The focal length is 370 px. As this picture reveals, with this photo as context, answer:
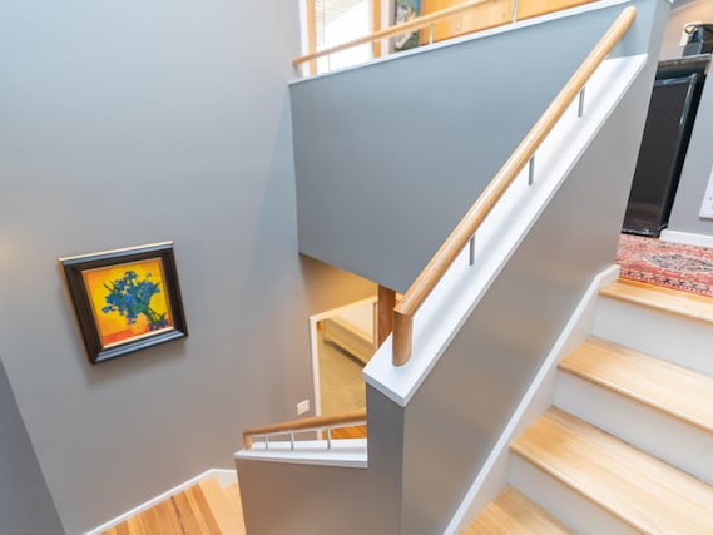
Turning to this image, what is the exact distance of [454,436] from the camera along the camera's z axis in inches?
45.1

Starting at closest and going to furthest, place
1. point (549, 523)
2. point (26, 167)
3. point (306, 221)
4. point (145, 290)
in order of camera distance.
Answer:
point (549, 523) < point (26, 167) < point (145, 290) < point (306, 221)

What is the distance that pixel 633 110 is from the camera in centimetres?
144

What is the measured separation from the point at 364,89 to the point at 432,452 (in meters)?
2.13

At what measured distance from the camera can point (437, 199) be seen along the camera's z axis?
6.91ft

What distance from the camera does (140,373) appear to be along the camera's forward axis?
2.84 m

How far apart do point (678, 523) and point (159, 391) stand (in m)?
3.13

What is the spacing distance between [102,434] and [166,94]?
2471 millimetres

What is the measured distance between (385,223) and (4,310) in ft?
7.79

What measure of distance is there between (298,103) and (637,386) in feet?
9.19

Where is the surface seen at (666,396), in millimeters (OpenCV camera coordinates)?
(1074, 448, 1256)

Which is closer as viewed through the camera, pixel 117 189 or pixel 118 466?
pixel 117 189

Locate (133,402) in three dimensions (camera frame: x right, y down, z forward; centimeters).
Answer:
(-169, 103, 285)

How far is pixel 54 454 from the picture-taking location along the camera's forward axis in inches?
103

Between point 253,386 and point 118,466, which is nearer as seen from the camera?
point 118,466

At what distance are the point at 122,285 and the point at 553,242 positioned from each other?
8.65ft

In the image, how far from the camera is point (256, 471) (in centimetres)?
202

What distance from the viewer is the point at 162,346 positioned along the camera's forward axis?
113 inches

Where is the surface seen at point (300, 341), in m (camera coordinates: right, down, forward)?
(-0.56, 0.74, 3.72)

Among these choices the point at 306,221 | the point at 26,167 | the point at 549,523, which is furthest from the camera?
the point at 306,221

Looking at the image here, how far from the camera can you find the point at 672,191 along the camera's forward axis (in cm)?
258

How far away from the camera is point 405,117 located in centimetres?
215

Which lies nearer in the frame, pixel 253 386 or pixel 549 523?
pixel 549 523
